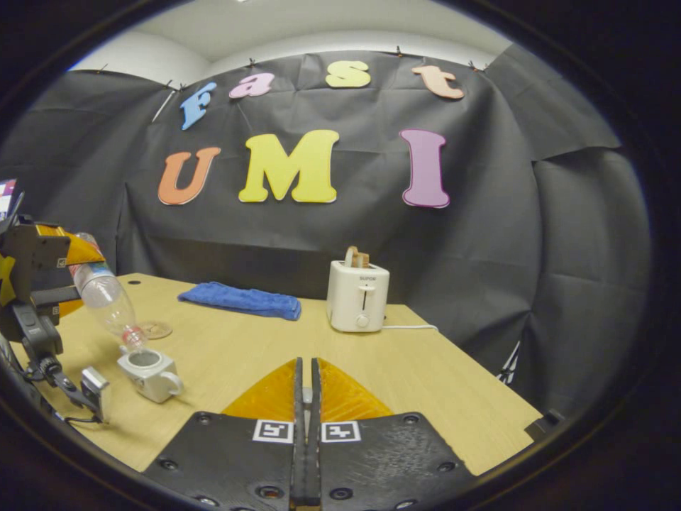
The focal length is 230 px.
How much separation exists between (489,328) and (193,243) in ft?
3.689

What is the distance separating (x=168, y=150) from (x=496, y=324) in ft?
5.291

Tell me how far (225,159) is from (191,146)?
260 mm

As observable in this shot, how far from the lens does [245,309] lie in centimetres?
55.4

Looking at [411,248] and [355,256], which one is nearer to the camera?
[355,256]

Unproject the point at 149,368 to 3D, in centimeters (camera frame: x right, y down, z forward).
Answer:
(-19.6, 13.7, 14.3)

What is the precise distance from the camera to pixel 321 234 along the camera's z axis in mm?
713

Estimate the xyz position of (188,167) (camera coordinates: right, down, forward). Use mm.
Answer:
(-645, -449, 751)

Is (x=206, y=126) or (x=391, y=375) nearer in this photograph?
(x=391, y=375)

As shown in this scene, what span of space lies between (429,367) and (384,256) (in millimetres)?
432

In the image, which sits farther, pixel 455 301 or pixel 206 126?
pixel 206 126

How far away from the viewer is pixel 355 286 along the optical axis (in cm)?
49.0

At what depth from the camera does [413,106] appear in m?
0.635

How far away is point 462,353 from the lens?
1.258 ft

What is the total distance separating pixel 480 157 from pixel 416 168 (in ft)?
0.855

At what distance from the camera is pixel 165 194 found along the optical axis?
0.738 metres

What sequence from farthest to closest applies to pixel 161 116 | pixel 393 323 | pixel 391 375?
pixel 161 116, pixel 393 323, pixel 391 375

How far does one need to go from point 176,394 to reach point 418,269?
70.5 cm

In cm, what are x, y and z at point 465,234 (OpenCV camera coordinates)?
(40.0, -7.6, 63.9)

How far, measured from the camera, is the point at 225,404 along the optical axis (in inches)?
7.40

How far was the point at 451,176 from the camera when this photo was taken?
617 mm

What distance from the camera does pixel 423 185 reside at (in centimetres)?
63.4

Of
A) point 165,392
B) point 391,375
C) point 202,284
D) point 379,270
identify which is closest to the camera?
point 165,392
